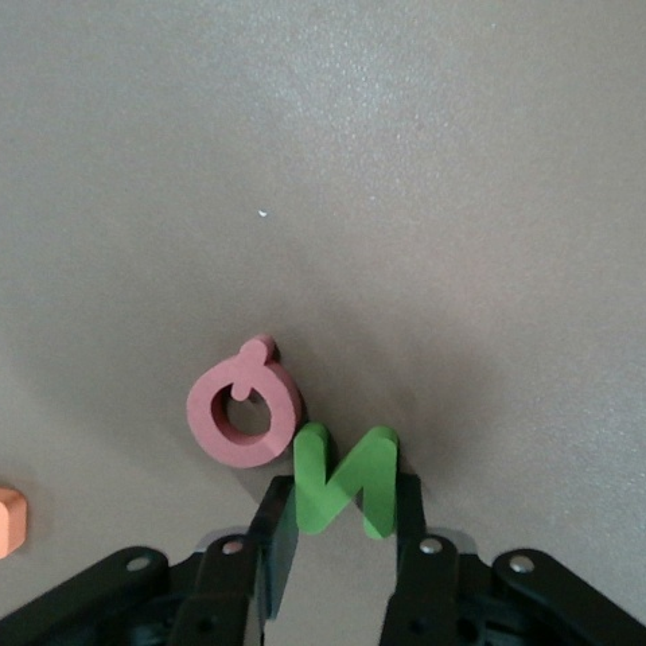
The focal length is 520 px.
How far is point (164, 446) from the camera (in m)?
0.163
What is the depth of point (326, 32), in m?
0.139
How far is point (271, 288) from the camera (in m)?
0.151
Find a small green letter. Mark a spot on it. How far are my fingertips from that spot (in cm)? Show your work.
Where the fingertips would meet: at (344, 525), depth ≈ 16.4 cm
Small green letter: at (368, 470), depth ≈ 14.8 cm
Ahead = object depth − fingertip depth = 14.8 − 16.4 = -1.6 cm
Right of the fingertips ≈ 0.8 cm
Down from the fingertips ≈ -2.2 cm
Distance = √(ahead² + right² + down²) = √((-1.6)² + 0.8² + (-2.2)²) = 2.8 cm
